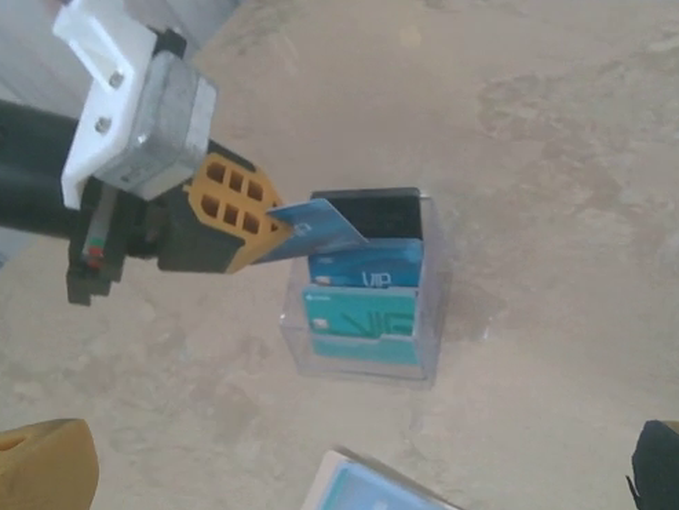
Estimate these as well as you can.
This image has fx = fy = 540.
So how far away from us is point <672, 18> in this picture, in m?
Roughly 0.463 m.
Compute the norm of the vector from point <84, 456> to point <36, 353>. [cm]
~53.1 cm
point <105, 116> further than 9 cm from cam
Yep
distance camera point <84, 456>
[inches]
Estimated at 3.7 in.
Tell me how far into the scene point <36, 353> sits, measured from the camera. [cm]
Maybe 55.3 cm.
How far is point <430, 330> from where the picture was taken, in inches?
Roughly 14.5 in.
